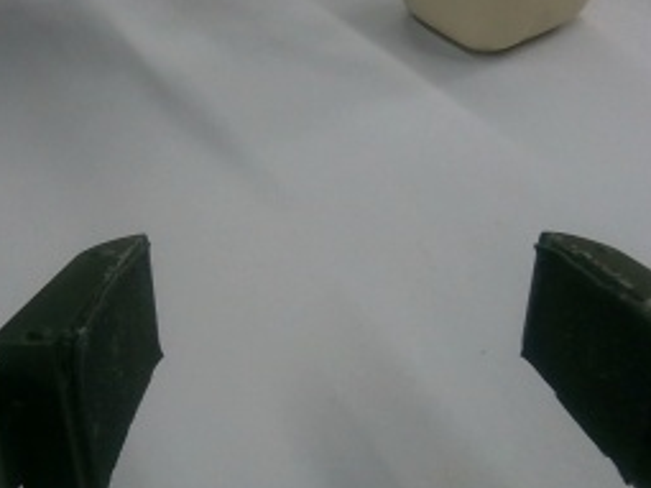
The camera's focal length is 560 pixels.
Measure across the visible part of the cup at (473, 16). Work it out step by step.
Real size ~ 8.5 cm
Edge pixels: (414, 16), (578, 16)
Size in the image = 578 - 414 = 164 px
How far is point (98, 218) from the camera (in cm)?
24.7
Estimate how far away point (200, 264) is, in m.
0.224
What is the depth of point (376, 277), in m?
0.210
